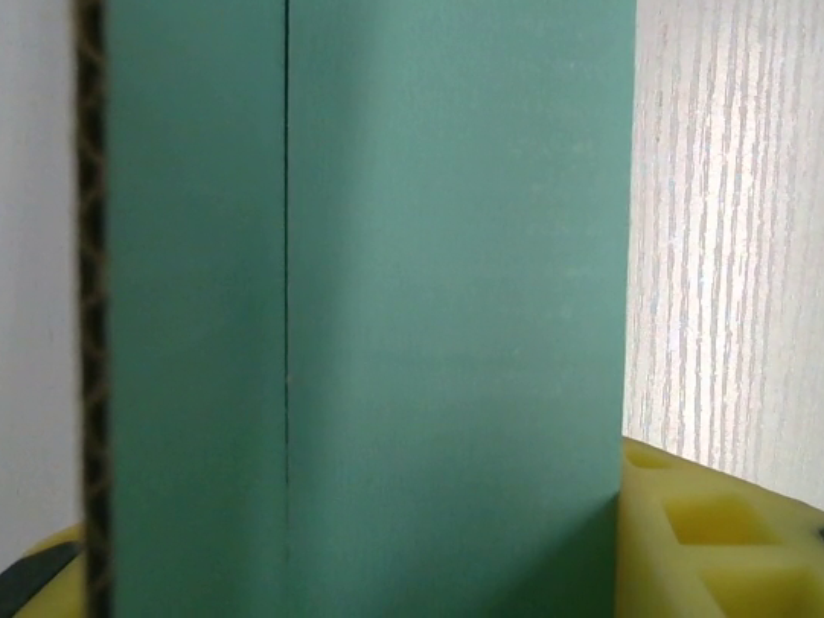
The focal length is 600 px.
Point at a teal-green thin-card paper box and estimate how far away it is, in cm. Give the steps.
Pixel: (372, 84)
Edges: (110, 252), (626, 252)
Size in pixels = 626 - 110 = 516 px
Physical size ~ 5.4 cm
Distance = focal length * physical size / size in pixels = 600 * 5.4 / 516 = 6.3 cm
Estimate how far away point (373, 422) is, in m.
0.067
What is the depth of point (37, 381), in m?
0.173
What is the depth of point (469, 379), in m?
0.068
